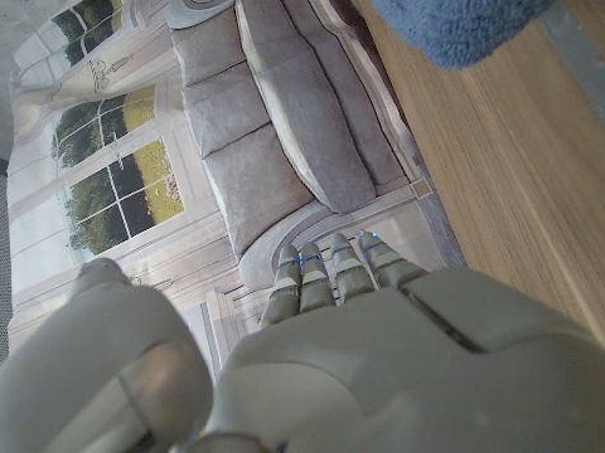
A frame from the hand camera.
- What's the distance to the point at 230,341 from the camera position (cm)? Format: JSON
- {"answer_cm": 44.0}
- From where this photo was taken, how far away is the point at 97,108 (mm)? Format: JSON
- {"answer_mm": 592}
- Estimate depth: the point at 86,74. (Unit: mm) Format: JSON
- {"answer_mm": 685}
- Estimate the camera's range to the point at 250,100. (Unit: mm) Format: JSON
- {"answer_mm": 533}
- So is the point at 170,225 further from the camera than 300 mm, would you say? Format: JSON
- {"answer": true}
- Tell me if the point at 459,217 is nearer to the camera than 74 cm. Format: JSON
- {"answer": true}
